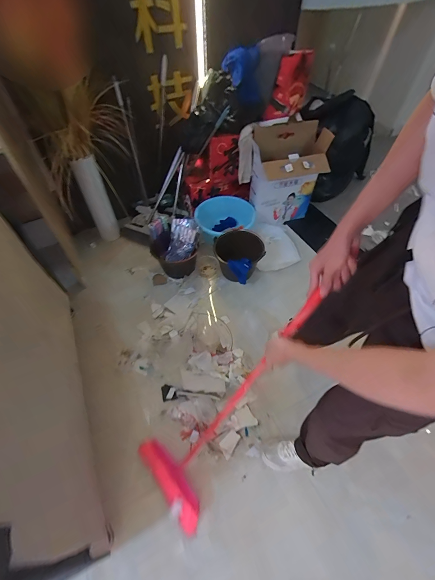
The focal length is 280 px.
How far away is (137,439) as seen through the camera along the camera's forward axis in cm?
110.0

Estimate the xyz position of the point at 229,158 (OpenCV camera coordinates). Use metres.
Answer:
(0.069, -0.759, 1.622)

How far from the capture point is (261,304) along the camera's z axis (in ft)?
4.891

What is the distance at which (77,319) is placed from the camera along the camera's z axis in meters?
1.431

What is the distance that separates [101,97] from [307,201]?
1.286 m

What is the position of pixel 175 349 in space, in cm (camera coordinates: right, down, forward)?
(-20.1, 28.2, 132.5)

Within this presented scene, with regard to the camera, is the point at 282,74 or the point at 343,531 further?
the point at 282,74

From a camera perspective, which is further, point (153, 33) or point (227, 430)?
point (153, 33)

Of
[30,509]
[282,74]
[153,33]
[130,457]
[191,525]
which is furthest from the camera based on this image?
[282,74]

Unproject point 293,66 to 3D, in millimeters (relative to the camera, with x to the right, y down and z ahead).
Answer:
(400, -1182, 1490)

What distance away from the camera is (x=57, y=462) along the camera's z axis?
708mm

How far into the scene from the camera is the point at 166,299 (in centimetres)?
154.2

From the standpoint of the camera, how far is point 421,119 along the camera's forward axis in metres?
0.393

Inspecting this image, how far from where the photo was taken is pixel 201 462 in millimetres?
1076

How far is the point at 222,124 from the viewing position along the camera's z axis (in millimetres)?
1498

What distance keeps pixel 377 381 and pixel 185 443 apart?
944 mm

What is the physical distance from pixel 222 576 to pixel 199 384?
1.996ft

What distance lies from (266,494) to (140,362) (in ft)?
2.426

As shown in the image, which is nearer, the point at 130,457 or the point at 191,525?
the point at 191,525

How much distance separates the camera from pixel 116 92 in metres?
1.263

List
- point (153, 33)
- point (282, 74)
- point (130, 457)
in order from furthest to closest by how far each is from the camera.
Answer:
point (282, 74), point (153, 33), point (130, 457)

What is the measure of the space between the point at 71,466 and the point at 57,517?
0.337ft

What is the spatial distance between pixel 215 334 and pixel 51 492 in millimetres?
853
